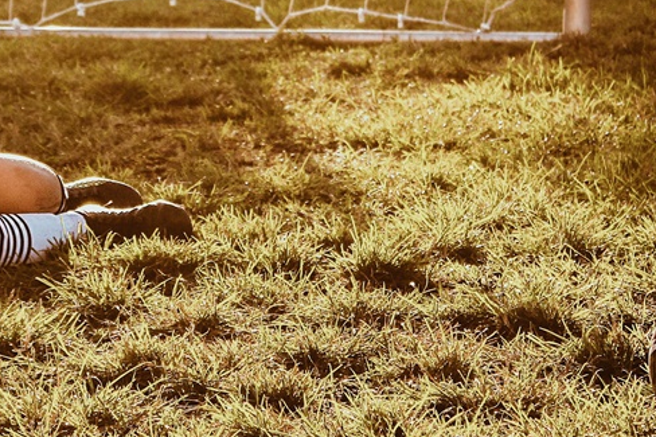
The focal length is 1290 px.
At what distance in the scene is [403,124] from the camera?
4.42 meters

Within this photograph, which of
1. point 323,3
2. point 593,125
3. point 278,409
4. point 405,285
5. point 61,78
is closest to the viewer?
point 278,409

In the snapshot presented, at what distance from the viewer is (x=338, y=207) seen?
3.61m

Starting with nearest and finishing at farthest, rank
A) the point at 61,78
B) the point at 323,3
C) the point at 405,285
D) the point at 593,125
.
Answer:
the point at 405,285 < the point at 593,125 < the point at 61,78 < the point at 323,3

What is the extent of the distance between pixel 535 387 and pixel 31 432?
0.95m

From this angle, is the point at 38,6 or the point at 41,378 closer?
the point at 41,378

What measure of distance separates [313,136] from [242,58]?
1.31m

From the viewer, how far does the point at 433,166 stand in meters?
3.93

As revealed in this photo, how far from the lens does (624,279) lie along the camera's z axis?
10.0 feet

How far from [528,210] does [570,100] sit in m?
1.23

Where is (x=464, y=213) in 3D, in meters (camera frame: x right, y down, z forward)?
(0.36, -0.02, 3.47)

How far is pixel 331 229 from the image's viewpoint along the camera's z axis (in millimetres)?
3398

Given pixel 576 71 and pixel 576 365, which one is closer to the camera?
pixel 576 365

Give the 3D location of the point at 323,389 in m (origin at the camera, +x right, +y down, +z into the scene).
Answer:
(-0.01, 0.33, 2.55)

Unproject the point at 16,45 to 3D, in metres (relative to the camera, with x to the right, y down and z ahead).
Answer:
(-1.46, -0.81, 5.89)

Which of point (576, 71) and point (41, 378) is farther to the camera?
point (576, 71)

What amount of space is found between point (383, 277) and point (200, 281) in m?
0.44

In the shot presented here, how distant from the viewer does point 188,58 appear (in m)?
5.57

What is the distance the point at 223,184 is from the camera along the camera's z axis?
3.84 metres

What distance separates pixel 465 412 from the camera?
8.08 ft

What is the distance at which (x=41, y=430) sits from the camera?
7.74 feet

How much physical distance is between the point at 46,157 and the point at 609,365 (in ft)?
7.14

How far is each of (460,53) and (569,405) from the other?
3.26 metres
